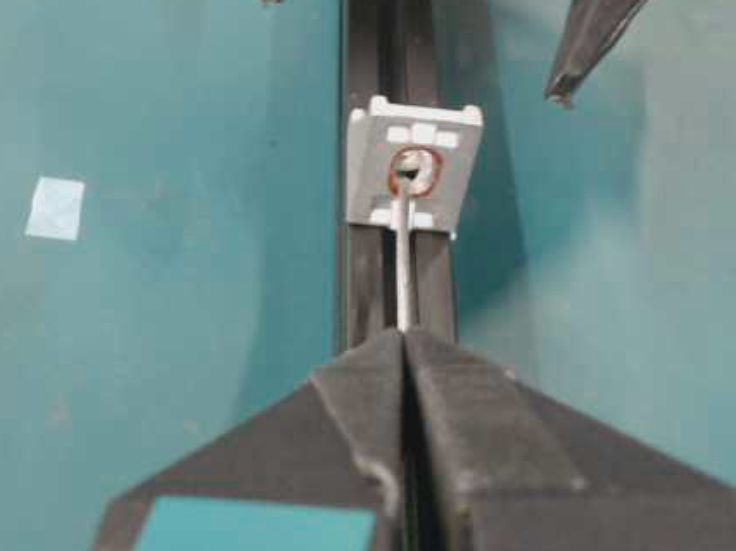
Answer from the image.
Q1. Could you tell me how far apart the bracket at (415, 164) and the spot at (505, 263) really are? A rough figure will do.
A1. 0.07 meters.

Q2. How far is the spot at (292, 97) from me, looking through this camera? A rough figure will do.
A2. 0.28 meters.

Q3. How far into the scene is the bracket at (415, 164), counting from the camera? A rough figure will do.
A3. 0.20 meters.

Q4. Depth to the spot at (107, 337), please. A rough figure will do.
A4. 0.23 meters.

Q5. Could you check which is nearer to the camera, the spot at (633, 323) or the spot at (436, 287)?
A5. The spot at (436, 287).

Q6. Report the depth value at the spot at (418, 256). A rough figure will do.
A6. 0.20 meters.

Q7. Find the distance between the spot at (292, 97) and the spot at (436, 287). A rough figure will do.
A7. 0.10 meters.

